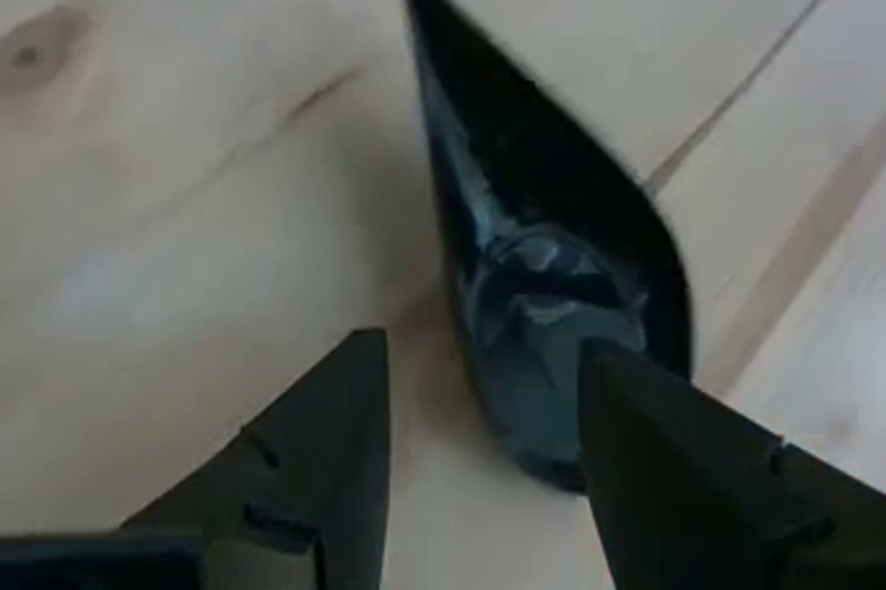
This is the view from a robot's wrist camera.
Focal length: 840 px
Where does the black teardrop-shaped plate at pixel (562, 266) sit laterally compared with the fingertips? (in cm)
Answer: 1.2 centimeters right
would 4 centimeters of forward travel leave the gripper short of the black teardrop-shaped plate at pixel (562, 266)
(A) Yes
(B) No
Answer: (B) No
